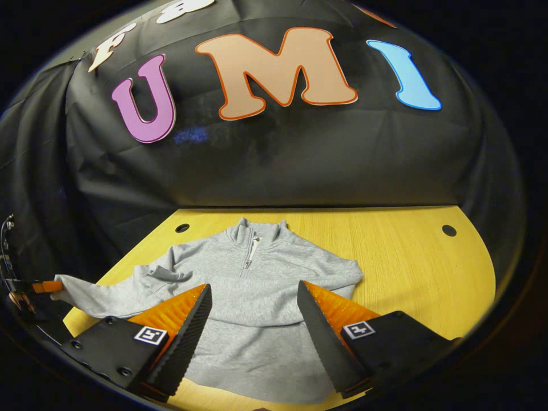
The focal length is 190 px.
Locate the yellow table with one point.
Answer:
(410, 268)

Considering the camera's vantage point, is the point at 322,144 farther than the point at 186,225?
No

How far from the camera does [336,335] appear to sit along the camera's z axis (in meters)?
0.067

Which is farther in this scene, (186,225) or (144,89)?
(186,225)

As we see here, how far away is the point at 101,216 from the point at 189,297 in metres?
0.813

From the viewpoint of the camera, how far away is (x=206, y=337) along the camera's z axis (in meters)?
0.222

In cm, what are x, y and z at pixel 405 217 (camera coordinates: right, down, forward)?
(40.4, 3.6, 45.5)

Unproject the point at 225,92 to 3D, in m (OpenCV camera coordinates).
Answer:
(-0.116, -0.345, 0.393)

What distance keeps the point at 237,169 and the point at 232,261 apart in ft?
0.993

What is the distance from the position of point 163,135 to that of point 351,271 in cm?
65.1

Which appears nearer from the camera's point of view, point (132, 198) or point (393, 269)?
point (393, 269)

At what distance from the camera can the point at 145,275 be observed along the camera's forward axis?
33.1 cm

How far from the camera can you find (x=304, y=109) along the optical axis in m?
0.409

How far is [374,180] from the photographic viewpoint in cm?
47.0

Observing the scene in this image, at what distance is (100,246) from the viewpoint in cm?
59.1

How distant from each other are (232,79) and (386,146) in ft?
1.491

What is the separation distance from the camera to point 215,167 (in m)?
0.539

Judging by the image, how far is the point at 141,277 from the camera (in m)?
0.328
